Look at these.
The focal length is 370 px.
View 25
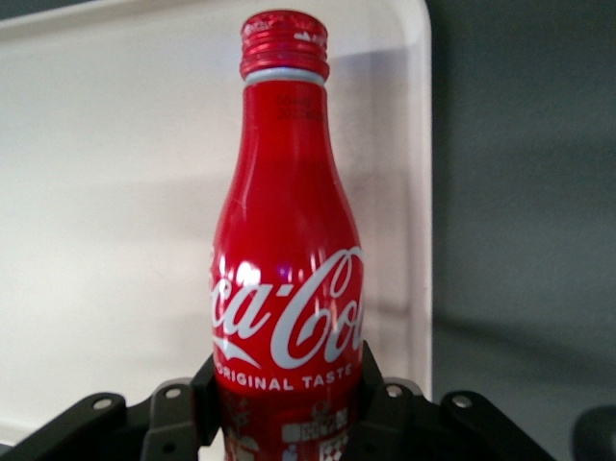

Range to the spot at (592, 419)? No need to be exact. 167 mm
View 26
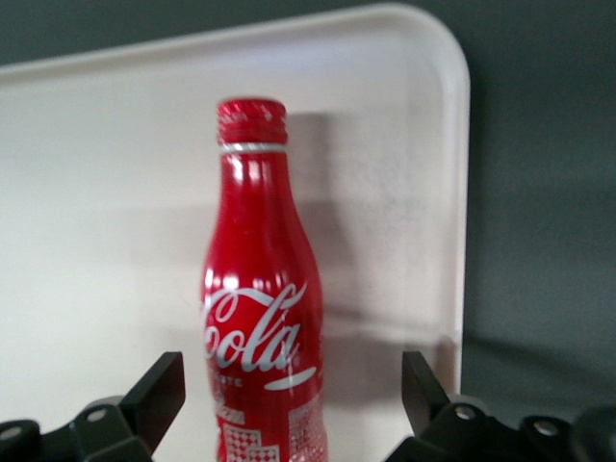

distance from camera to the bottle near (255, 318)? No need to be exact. 147 mm
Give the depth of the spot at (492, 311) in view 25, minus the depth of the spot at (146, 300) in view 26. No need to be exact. -57 mm
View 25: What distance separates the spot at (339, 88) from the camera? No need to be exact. 168 mm
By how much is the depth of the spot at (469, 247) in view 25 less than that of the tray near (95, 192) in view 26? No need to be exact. 62 mm
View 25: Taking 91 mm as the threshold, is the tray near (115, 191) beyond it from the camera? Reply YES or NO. YES
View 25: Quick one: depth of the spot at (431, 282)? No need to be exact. 176 mm
